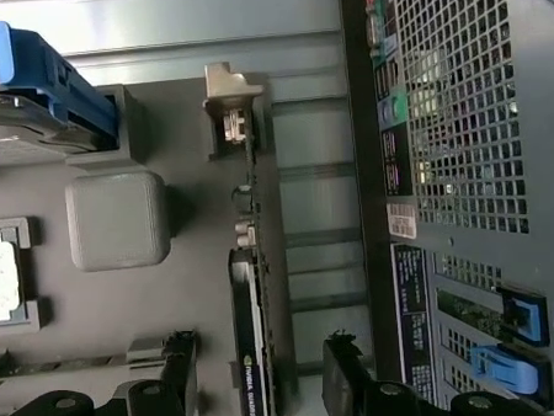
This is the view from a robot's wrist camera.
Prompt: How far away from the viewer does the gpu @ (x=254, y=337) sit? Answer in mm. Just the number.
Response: 213

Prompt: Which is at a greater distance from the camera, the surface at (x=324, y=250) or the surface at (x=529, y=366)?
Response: surface at (x=324, y=250)

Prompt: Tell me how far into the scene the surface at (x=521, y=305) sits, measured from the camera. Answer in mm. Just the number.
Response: 164

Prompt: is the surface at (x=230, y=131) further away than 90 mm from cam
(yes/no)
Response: Yes.

